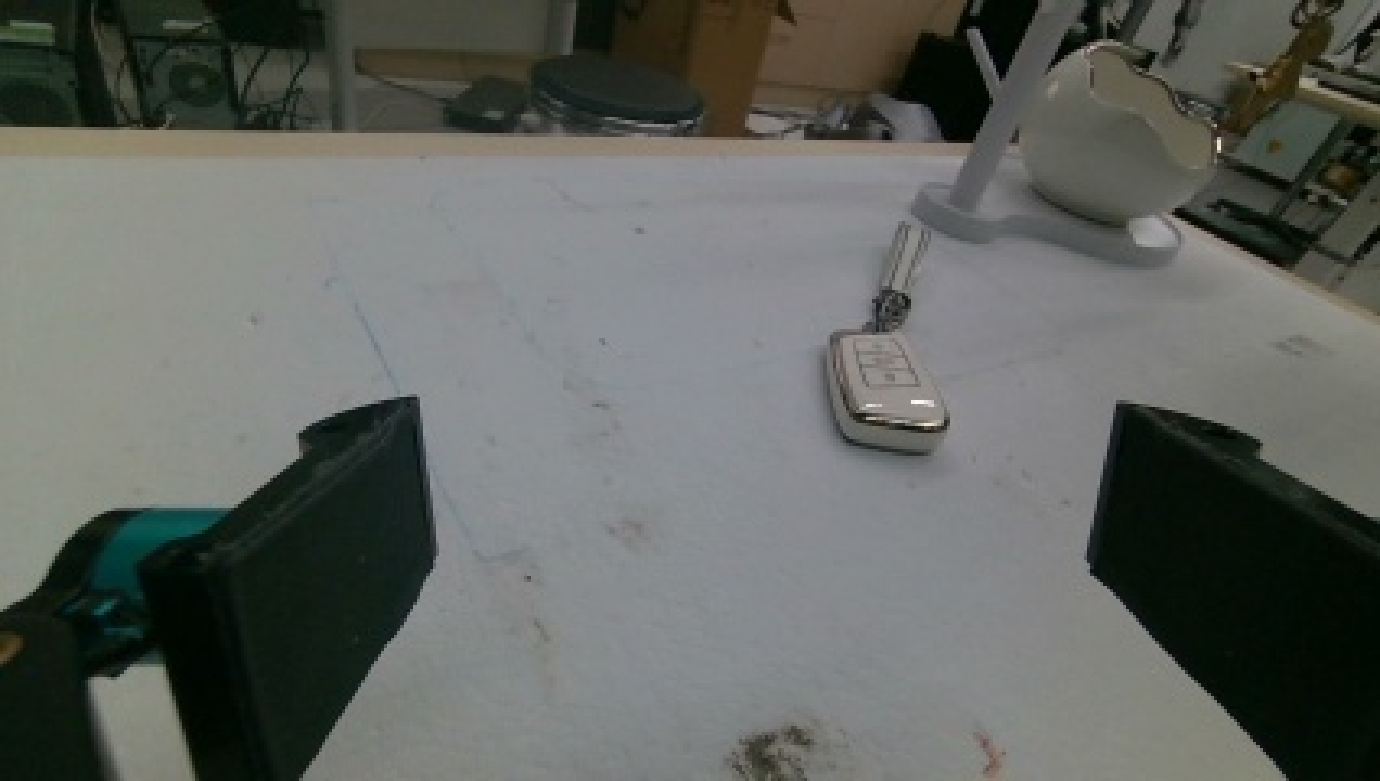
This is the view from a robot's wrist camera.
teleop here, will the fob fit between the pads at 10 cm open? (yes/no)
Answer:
yes
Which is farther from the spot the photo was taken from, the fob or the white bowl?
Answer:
the white bowl
